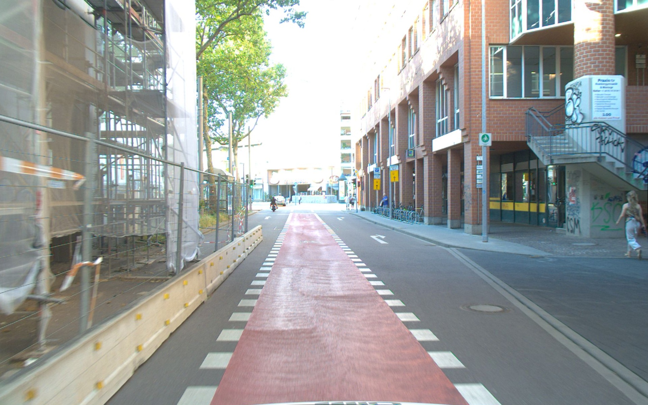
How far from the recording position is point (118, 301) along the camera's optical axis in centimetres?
836

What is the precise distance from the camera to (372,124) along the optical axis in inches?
1970

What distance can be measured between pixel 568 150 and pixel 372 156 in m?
35.5

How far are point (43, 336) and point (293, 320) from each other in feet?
9.72

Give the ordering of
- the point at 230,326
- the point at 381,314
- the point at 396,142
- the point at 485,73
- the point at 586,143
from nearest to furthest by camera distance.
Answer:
the point at 230,326
the point at 381,314
the point at 586,143
the point at 485,73
the point at 396,142

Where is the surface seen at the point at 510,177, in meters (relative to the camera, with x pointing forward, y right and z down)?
(30.25, 10.05, -1.14)

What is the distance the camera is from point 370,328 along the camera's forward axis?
6697 millimetres

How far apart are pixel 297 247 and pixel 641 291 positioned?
10337 millimetres

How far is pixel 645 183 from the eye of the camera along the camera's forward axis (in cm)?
1724

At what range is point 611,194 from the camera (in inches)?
726

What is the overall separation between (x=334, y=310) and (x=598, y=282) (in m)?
5.51

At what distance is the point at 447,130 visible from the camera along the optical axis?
26647 mm

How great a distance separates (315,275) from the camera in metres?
11.1

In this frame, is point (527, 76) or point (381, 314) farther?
point (527, 76)

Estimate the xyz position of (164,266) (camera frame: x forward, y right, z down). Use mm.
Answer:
(12540, -3791, 1467)

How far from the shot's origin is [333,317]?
7.32 meters

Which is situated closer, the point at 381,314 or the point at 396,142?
the point at 381,314

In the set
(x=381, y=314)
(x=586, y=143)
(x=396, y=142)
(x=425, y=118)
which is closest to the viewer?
(x=381, y=314)

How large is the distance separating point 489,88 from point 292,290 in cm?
1589

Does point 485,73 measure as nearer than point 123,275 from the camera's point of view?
No

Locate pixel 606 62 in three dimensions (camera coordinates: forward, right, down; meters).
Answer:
(18.50, 9.43, -4.40)

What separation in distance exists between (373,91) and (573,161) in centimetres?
3229

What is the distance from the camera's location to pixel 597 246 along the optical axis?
51.6ft
